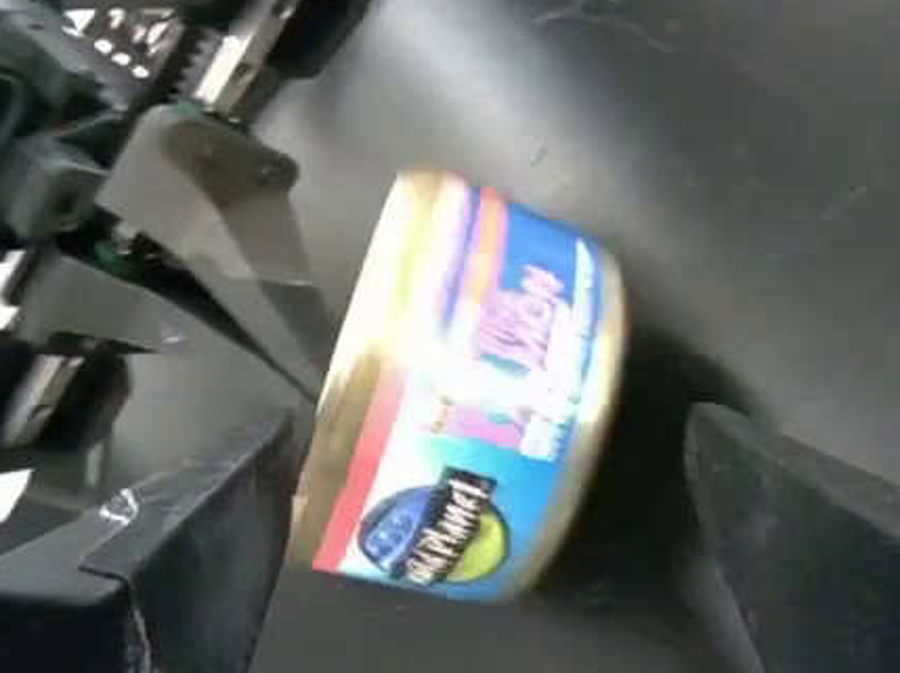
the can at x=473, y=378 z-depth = 5 inches
